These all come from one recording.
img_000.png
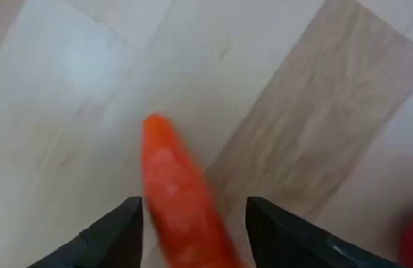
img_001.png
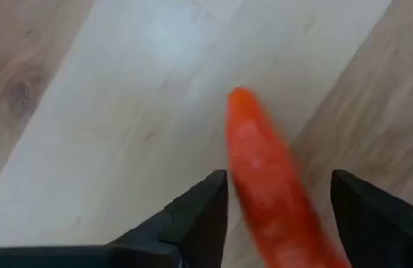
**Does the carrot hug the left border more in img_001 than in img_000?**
no

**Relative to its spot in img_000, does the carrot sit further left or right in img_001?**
right

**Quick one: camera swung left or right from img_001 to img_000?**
right

